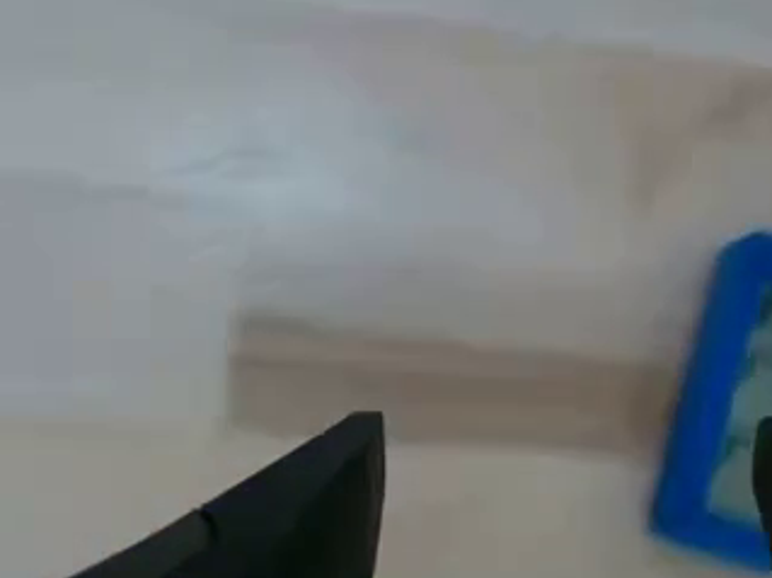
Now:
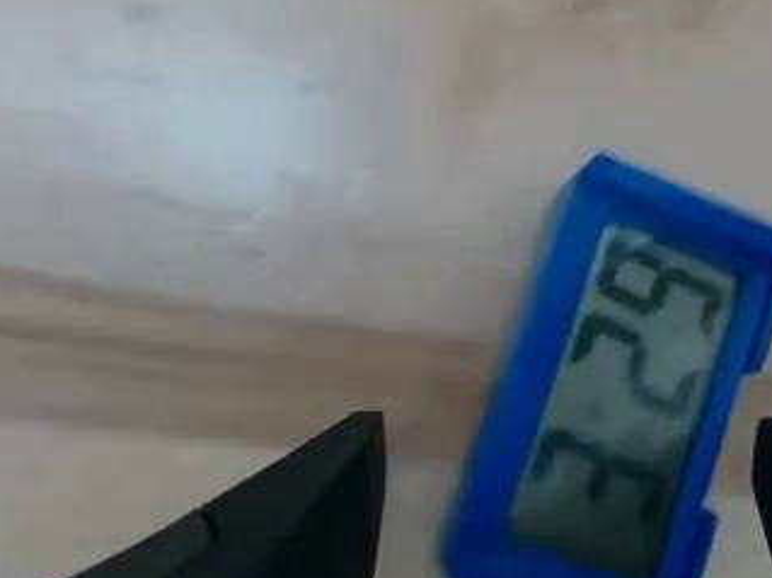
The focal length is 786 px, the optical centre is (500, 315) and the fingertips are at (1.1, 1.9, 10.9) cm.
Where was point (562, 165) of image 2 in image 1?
[721, 230]
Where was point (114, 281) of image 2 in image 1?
[416, 333]
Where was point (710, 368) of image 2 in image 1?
out of view
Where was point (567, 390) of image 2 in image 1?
[741, 403]
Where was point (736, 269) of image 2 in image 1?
out of view
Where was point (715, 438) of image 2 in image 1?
out of view
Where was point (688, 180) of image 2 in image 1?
out of view
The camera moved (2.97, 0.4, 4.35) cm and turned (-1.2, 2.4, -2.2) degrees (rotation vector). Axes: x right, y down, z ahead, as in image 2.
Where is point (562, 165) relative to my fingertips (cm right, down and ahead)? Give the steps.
Same point in image 1: (721, 230)
Lens distortion: small
Without the rotation = (721, 230) rotated by (1.2, -2.4, 2.2) degrees = (690, 222)
Parallax in x = 690 − 562 = 128 px
Pixels from centre = 690 − 500 = 190 px
Depth = (focal length × move right − pixels from centre × move ahead) / parallax = (786 × 2.97 − 190 × 4.35) / 128 = (2334.42 − 826.5) / 128 = 1507.92 / 128 = 11.8 cm
Right of the camera = (x − centre x) × depth / focal length = (562 − 500) × 11.8 / 786 = 0.9 cm
Down from the camera = (y − centre y) × depth / focal length = (165 − 315) × 11.8 / 786 = -2.3 cm
Offset = (right, down, depth) − fingertips = (0.9, -2.3, 11.8) − (1.1, 1.9, 10.9) = (-0.2, -4.2, 0.9) cm
If I closed now, would that point be between the fingertips? no
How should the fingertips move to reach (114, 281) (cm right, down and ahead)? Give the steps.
Same point in image 1: (416, 333)
Lens distortion: small
Without the rotation = (416, 333) rotated by (1.2, -2.4, 2.2) degrees = (382, 313)
Parallax in x = 382 − 114 = 268 px
Pixels from centre = 382 − 500 = -118 px
Depth = (focal length × move right − pixels from centre × move ahead) / parallax = (786 × 2.97 − (-118) × 4.35) / 268 = (2334.42 − (-513.3)) / 268 = 2847.72 / 268 = 10.6 cm
Right of the camera = (x − centre x) × depth / focal length = (114 − 500) × 10.6 / 786 = -5.2 cm
Down from the camera = (y − centre y) × depth / focal length = (281 − 315) × 10.6 / 786 = -0.5 cm
Offset = (right, down, depth) − fingertips = (-5.2, -0.5, 10.6) − (1.1, 1.9, 10.9) = (-6.3, -2.4, -0.3) cm
If I closed now, would that point be between the fingertips? no
